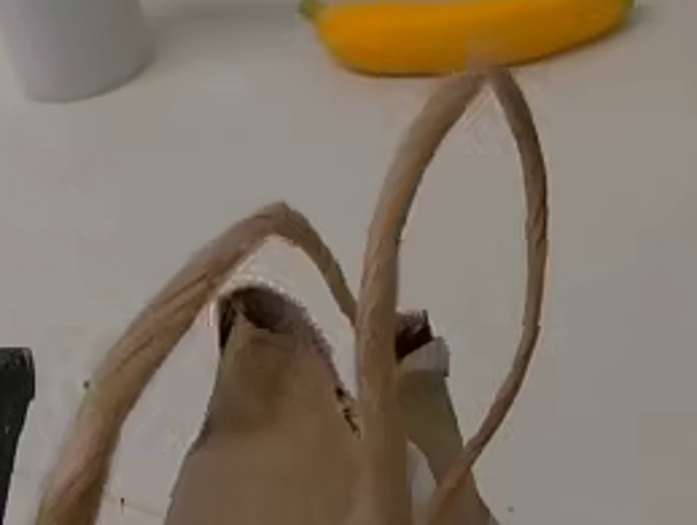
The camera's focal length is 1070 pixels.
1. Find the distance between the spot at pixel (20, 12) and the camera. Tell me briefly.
56.2 centimetres, roughly.
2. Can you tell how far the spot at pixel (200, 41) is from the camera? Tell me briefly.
I'd say 62.7 centimetres.
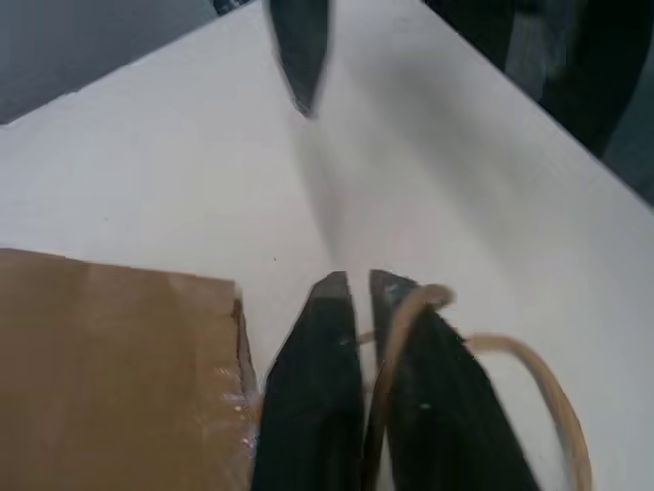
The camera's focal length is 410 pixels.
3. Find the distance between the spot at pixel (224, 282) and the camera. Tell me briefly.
19.1 centimetres, roughly.
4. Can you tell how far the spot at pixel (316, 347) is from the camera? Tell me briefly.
I'd say 6.8 centimetres.
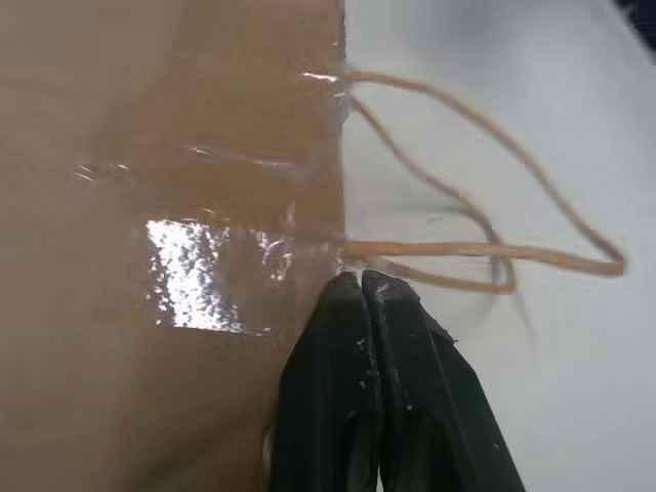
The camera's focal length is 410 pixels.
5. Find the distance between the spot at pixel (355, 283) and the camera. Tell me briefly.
7.1 centimetres, roughly.
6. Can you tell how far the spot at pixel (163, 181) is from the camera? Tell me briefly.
I'd say 10.0 centimetres.
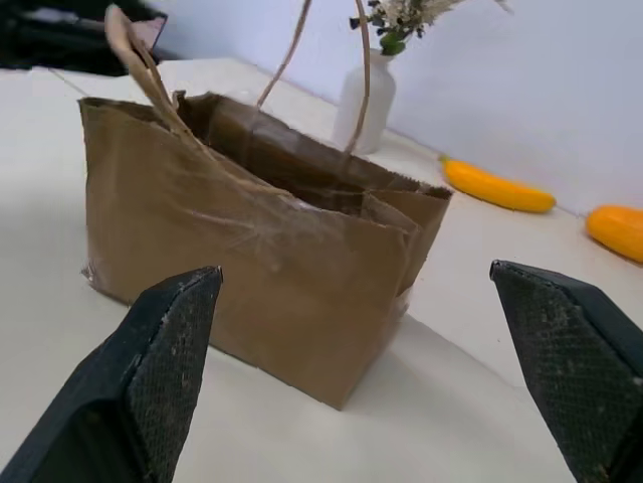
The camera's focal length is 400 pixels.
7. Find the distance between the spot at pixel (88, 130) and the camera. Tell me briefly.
20.9 centimetres, roughly.
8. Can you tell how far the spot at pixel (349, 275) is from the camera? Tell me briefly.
I'd say 19.3 centimetres.
